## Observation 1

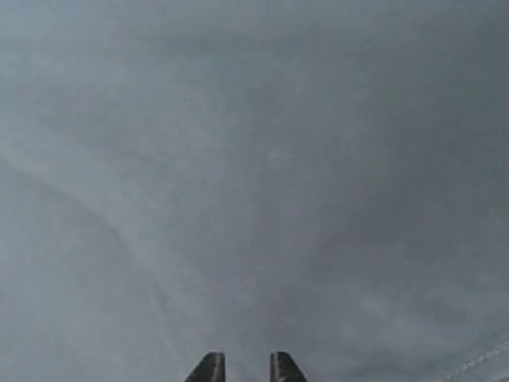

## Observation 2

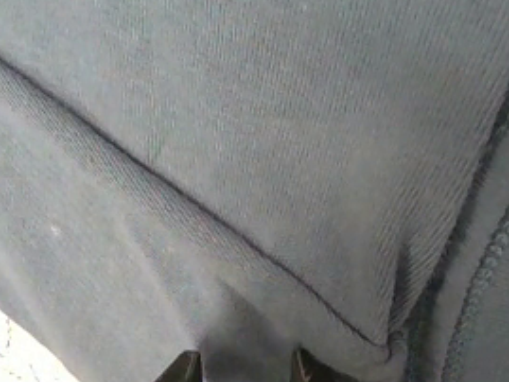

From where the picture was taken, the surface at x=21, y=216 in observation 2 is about 174 mm away.
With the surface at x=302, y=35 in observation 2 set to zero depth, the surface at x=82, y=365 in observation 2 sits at 86 mm.
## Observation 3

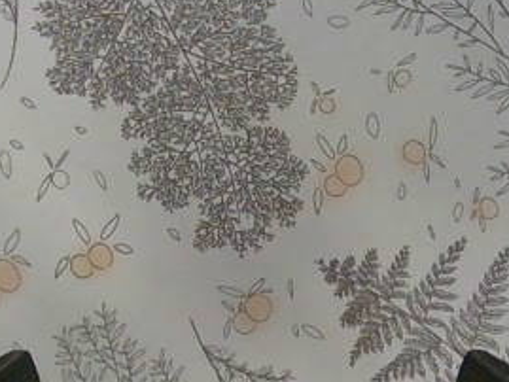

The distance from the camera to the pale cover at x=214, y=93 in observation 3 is 272 mm.
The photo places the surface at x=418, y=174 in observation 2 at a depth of 102 mm.
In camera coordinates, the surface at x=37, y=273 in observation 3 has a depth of 272 mm.
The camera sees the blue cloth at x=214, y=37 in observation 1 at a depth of 164 mm.
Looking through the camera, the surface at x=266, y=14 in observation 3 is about 271 mm away.
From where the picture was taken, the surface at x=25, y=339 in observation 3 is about 273 mm away.
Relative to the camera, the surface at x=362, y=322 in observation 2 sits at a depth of 119 mm.
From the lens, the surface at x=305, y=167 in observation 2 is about 115 mm away.
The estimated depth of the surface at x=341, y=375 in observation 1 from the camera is 190 mm.
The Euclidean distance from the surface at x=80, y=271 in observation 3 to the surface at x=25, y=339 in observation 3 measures 33 mm.
